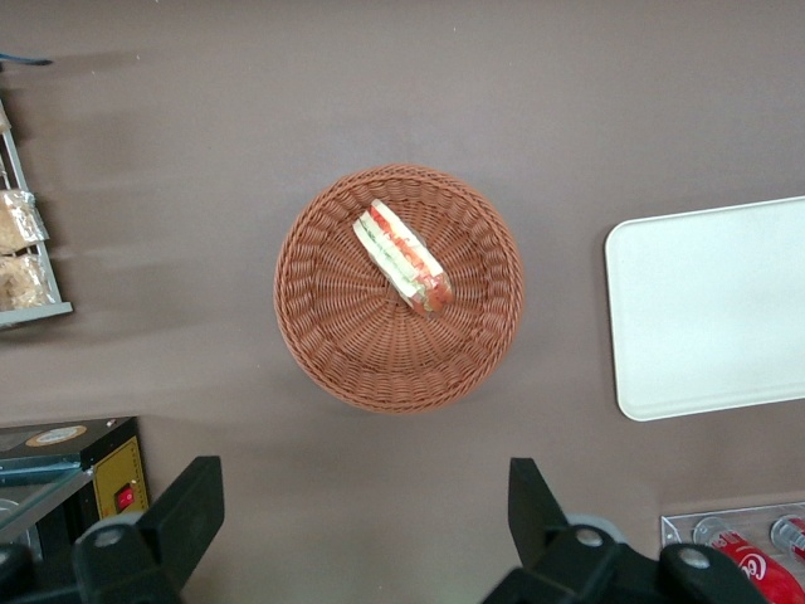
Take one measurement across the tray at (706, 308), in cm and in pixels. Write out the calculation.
Physical size ≈ 26.5 cm
Endpoints: (703, 211), (719, 409)
Apparent size = √((719 - 703)² + (409 - 211)²) = 199 px
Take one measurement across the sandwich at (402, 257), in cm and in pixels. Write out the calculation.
Physical size ≈ 5.2 cm
Endpoints: (383, 273), (422, 242)
Apparent size = √((422 - 383)² + (273 - 242)²) = 50 px
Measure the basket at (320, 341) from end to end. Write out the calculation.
Physical size ≈ 29.1 cm
Endpoints: (273, 288), (522, 288)
Apparent size = 522 - 273 = 249 px
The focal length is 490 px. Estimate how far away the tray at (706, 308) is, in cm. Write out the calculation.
Distance from the camera = focal length · physical size / apparent size = 490 · 26.5 / 199 = 65.3 cm
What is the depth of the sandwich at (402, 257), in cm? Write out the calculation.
Distance from the camera = focal length · physical size / apparent size = 490 · 5.2 / 50 = 51.0 cm
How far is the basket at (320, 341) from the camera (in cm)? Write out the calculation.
Distance from the camera = focal length · physical size / apparent size = 490 · 29.1 / 249 = 57.3 cm
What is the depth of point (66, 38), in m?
0.585
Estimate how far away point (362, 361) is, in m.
0.626
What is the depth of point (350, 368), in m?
0.619
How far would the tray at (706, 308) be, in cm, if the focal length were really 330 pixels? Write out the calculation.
Distance from the camera = focal length · physical size / apparent size = 330 · 26.5 / 199 = 43.9 cm
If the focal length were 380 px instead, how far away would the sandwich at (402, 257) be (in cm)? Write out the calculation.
Distance from the camera = focal length · physical size / apparent size = 380 · 5.2 / 50 = 39.5 cm
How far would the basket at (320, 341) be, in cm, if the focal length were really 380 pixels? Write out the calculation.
Distance from the camera = focal length · physical size / apparent size = 380 · 29.1 / 249 = 44.4 cm
